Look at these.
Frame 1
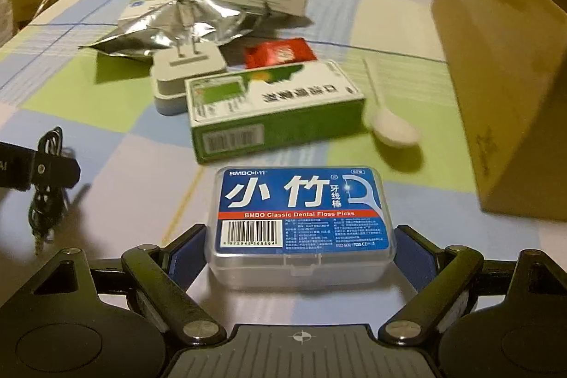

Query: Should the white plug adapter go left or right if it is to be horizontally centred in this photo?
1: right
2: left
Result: 1
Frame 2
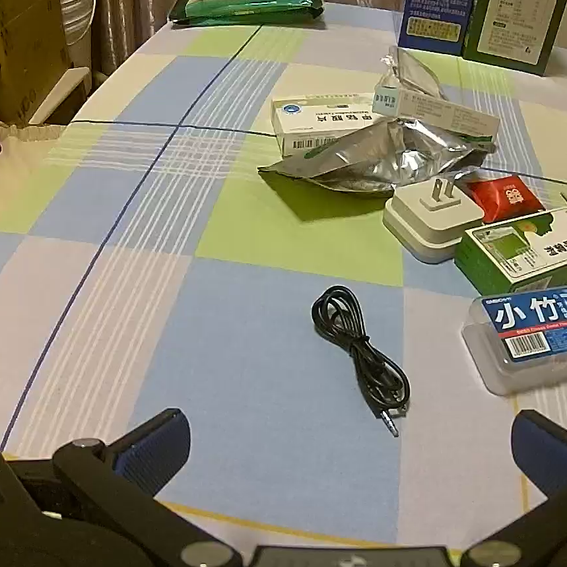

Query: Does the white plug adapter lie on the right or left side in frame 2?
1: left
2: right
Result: 2
